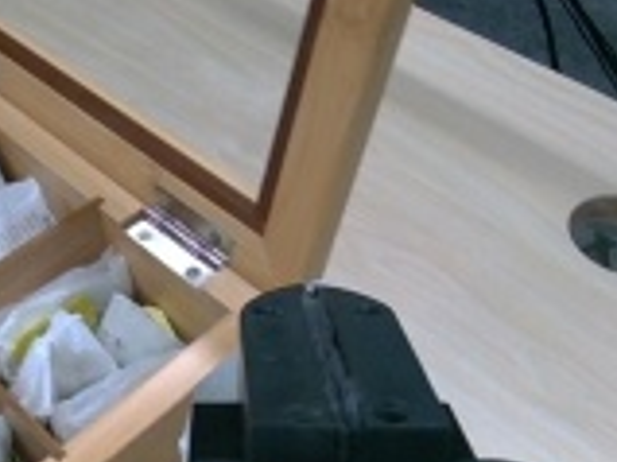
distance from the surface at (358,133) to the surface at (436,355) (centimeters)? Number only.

13.9

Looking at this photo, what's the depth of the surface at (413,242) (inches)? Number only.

15.2

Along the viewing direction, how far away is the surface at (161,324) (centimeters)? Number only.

29.2

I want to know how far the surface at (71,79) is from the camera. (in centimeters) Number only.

30.9

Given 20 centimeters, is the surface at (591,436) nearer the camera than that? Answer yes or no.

no

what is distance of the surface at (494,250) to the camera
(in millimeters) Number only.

386

